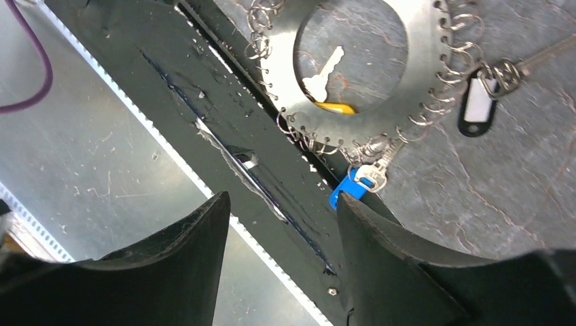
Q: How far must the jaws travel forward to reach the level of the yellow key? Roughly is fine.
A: About 4 inches
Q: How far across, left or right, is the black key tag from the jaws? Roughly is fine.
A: Right 5 inches
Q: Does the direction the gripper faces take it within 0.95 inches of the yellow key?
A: No
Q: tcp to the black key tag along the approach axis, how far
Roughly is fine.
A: About 3 inches
